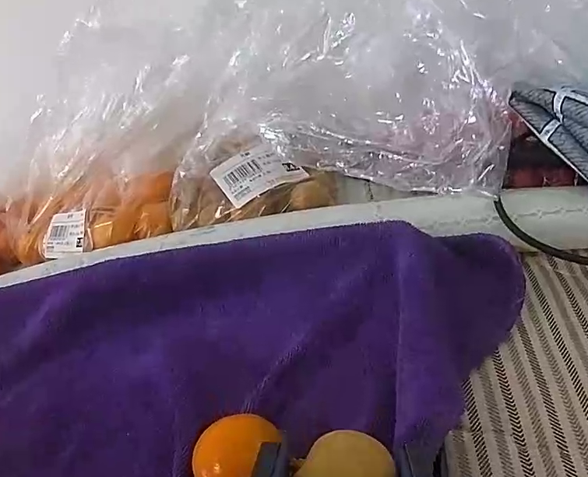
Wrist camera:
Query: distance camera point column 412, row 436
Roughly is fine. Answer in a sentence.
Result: The estimated depth of point column 412, row 436 from the camera is 5 in.
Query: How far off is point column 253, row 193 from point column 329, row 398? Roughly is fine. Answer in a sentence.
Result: The real-world distance between point column 329, row 398 and point column 253, row 193 is approximately 6 in.
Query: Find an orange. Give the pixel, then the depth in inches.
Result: column 231, row 454, 6 in
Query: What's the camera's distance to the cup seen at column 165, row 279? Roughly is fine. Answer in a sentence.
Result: I can't find the cup in this picture.
